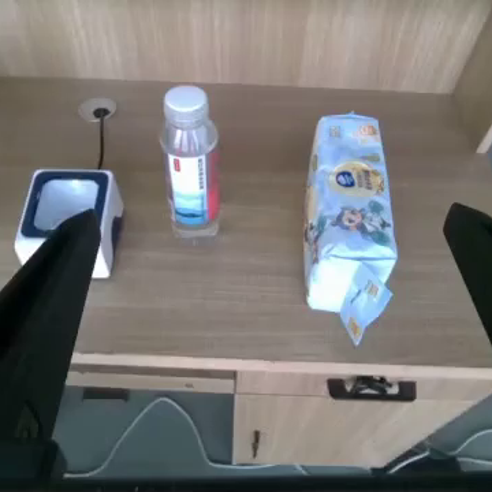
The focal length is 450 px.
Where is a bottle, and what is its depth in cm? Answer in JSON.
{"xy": [186, 163], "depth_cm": 42.9}
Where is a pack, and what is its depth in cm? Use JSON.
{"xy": [349, 205], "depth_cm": 48.3}
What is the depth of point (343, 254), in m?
0.447
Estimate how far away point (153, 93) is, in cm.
75.1
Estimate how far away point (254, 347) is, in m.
0.498
